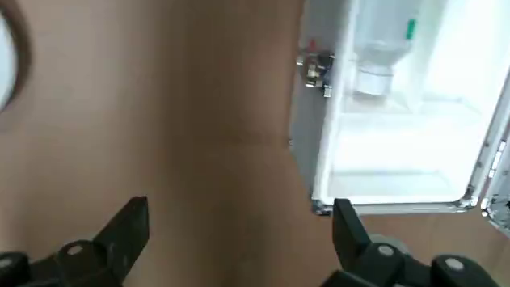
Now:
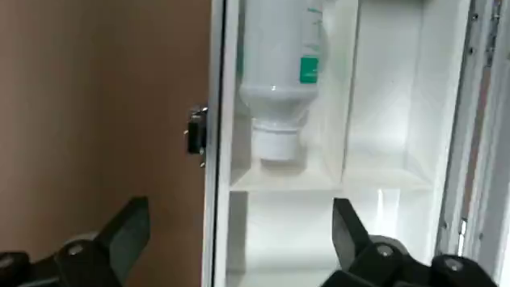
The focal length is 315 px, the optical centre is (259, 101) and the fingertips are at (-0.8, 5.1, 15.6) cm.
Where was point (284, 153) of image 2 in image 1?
[381, 90]
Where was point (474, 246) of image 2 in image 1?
[508, 159]
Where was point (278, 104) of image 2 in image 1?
[383, 54]
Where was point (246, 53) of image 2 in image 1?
[363, 15]
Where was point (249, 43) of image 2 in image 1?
[366, 6]
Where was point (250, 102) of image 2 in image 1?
[360, 51]
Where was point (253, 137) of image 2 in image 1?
[359, 77]
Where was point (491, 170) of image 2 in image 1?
out of view
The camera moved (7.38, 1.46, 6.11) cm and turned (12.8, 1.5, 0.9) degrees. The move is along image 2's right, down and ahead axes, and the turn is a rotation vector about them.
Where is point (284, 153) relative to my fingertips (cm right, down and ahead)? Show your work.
In image 1: (381, 90)
Lens distortion: small
Without the rotation = (381, 90) rotated by (-12.8, -1.5, -0.9) degrees = (374, 159)
Disparity in x = 374 - 284 = 90 px
Pixels from centre = 374 - 259 = 115 px
Depth = (focal length × move right - pixels from centre × move ahead) / disparity = (315 × 7.38 - 115 × 6.11) / 90 = (2324.7 - 702.65) / 90 = 1622.05 / 90 = 18.0 cm
Right of the camera = (x - centre x) × depth / focal length = (284 - 259) × 18.0 / 315 = 1.4 cm
Down from the camera = (y - centre y) × depth / focal length = (153 - 101) × 18.0 / 315 = 3.0 cm
From the fingertips = (right, down, depth) - fingertips = (1.4, 3.0, 18.0) - (-0.8, 5.1, 15.6) = (2.2, -2.1, 2.4) cm
Is that point where the fingertips would close? no
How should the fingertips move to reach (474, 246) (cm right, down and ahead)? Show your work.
In image 1: (508, 159)
Lens distortion: small
Without the rotation = (508, 159) rotated by (-12.8, -1.5, -0.9) degrees = (512, 230)
Disparity in x = 512 - 474 = 38 px
Pixels from centre = 512 - 259 = 253 px
Depth = (focal length × move right - pixels from centre × move ahead) / disparity = (315 × 7.38 - 253 × 6.11) / 38 = (2324.7 - 1545.83) / 38 = 778.87 / 38 = 20.5 cm
Right of the camera ≈ 14.2 cm
Down from the camera ≈ 9.6 cm
From the fingertips = (right, down, depth) - fingertips = (14.2, 9.6, 20.5) - (-0.8, 5.1, 15.6) = (15.0, 4.5, 4.9) cm
Is that point where the fingertips would close? no
